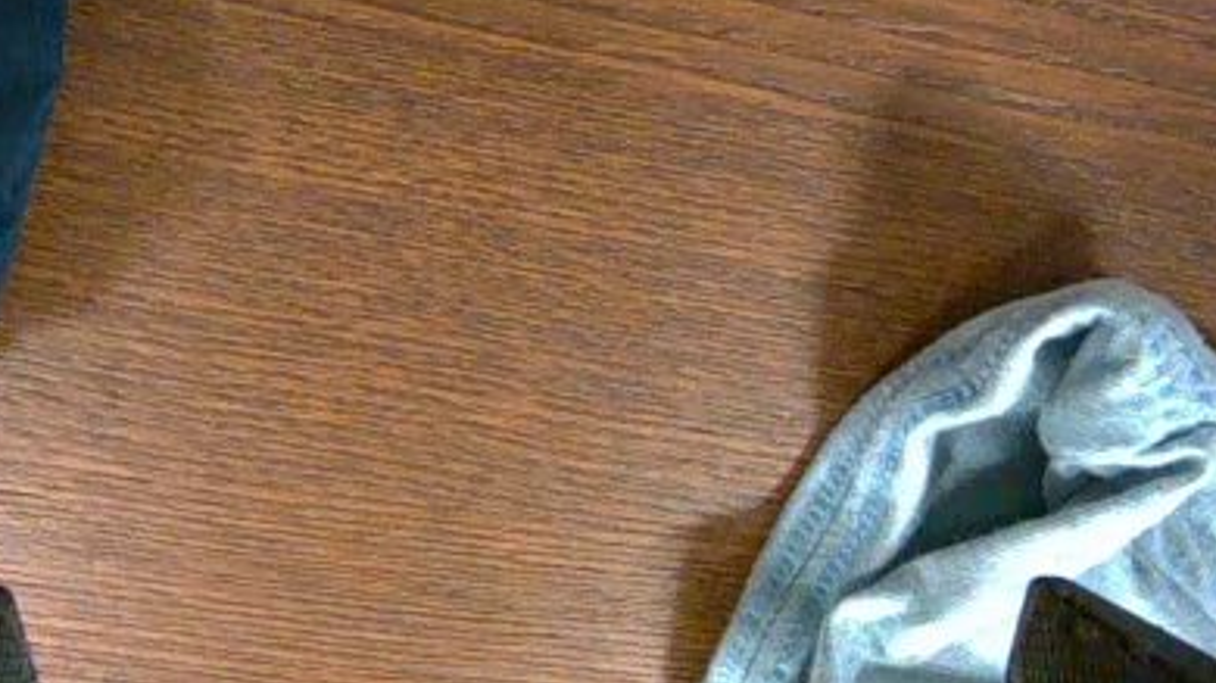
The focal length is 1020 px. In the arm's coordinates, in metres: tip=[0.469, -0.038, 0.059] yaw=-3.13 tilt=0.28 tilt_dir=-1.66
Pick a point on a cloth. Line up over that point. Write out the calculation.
Cloth: at (1071, 450)
Spot straight below the gripper: (515, 417)
Error right in the picture ≈ 0.083 m
Error up in the picture ≈ 0.000 m
Picture right, in the arm's axes = (cos(yaw), sin(yaw)) = (cos(-3.13), sin(-3.13)) = (-1.000, -0.012)
Picture up, in the arm's axes = (-sin(yaw), cos(yaw)) = (0.012, -1.000)
Move = error right × picture right + error up × picture up = 0.083 × (-1.000, -0.012) + 0.000 × (0.012, -1.000) = (-0.083, -0.001) m
Target = tip + move = (0.469, -0.038) + (-0.083, -0.001) = (0.386, -0.039) m
Length of the move = √((-0.083)² + (-0.001)²) = 0.083 m
Lined up already (within 0.02 m)? 0.083 ≥ 0.02, so no
